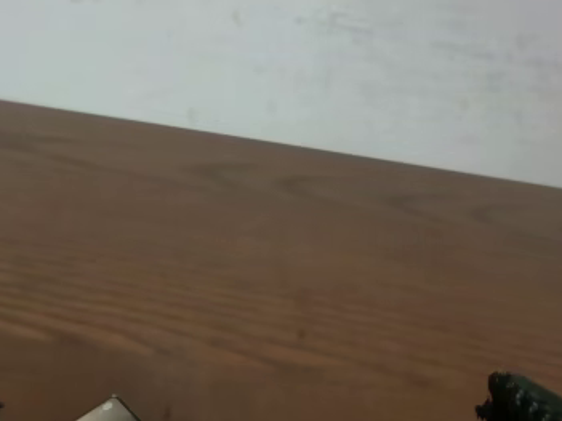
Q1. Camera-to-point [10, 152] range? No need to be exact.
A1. The depth is 48 centimetres.

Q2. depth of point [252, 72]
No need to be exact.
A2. 58 centimetres, roughly.

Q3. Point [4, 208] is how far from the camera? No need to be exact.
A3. Looks like 41 centimetres.

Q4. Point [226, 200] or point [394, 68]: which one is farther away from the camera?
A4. Point [394, 68] sits farther back.

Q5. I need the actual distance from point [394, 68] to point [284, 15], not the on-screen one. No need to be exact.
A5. My estimate is 14 centimetres.

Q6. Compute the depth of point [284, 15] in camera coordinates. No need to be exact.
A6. It's about 55 centimetres away.

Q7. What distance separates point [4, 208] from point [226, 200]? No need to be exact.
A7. Looks like 19 centimetres.

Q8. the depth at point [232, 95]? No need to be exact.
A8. Approximately 59 centimetres.

